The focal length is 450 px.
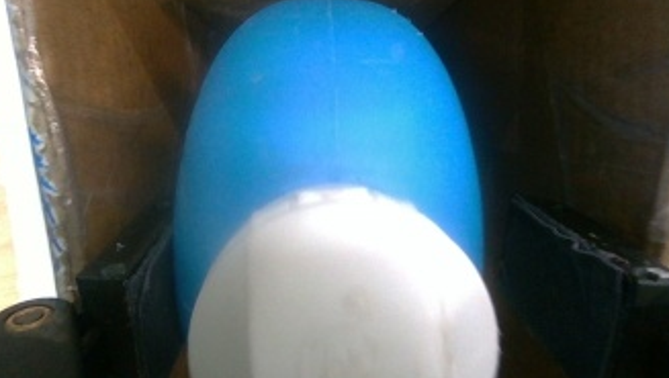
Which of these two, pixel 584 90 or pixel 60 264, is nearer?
pixel 60 264

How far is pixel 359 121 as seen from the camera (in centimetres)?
7.1

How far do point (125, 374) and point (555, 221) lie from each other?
75 millimetres

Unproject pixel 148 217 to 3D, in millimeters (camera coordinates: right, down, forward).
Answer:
(-35, 5, 82)

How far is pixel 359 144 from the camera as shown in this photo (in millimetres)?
70

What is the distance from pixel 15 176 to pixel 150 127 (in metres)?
0.197

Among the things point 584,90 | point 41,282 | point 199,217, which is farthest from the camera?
point 41,282

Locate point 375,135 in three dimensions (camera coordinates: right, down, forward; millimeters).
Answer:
(6, -8, 71)

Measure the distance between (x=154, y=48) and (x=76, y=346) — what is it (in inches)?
3.03

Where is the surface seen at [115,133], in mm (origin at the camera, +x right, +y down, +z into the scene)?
(-44, -11, 87)

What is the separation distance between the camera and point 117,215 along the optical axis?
76 millimetres

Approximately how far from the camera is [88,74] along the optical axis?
79 millimetres

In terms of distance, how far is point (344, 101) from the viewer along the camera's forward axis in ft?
0.235

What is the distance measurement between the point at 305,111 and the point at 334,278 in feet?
0.091

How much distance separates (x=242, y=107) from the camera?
7.3 centimetres

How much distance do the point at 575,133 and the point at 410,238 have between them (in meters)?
0.057

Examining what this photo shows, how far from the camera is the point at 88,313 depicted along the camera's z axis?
62 millimetres

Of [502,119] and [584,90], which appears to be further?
[502,119]

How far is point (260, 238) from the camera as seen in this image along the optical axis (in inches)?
2.36

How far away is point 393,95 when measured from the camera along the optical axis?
0.245ft

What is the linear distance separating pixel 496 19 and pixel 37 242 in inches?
10.00

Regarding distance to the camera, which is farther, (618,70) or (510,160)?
(510,160)

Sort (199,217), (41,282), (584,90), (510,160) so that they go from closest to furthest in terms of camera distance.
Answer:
(199,217) → (584,90) → (510,160) → (41,282)
